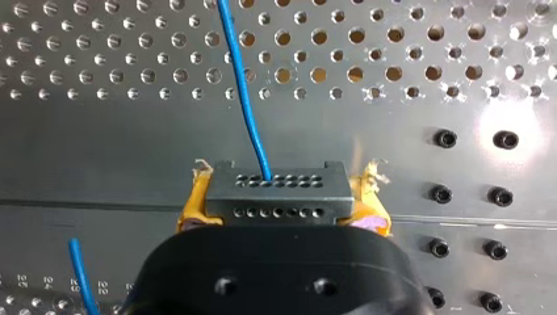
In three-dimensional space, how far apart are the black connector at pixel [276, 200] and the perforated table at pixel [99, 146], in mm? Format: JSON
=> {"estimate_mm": 174}
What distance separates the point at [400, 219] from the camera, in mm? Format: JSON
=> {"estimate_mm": 223}
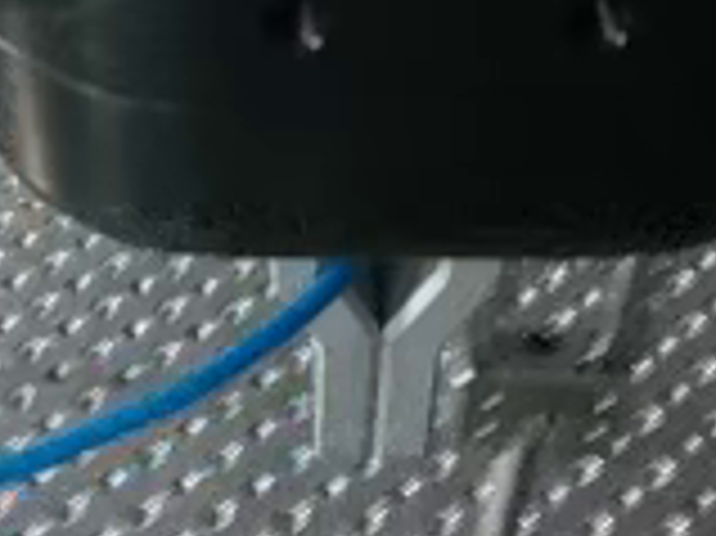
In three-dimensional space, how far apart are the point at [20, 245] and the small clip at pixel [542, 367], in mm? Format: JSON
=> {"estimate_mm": 251}
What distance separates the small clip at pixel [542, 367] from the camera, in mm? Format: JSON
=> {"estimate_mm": 235}
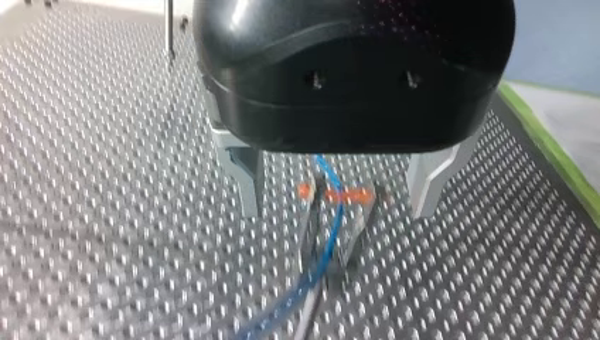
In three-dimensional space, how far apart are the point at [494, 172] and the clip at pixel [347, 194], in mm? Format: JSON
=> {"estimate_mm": 225}
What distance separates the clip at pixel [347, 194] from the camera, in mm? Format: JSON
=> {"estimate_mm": 461}
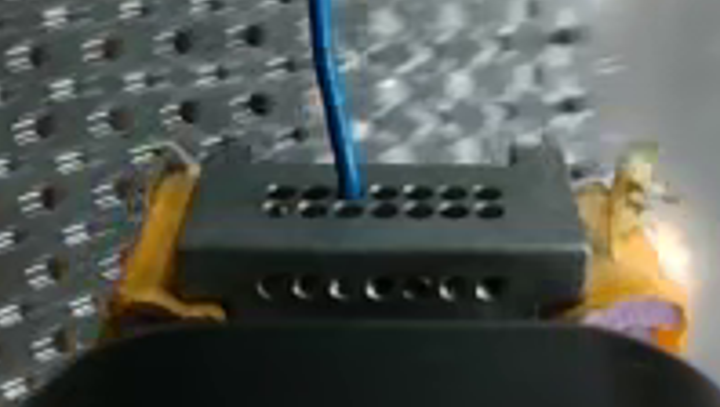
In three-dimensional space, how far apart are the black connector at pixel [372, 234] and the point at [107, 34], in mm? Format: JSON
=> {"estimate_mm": 210}
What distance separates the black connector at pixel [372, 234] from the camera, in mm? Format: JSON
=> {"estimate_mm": 116}
